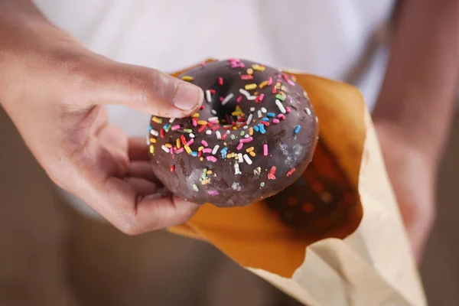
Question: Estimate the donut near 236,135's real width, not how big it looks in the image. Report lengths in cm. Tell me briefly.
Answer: About 8.0 centimeters, judging by the image.

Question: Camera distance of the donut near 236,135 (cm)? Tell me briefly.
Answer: Somewhere near 30.2 centimeters.

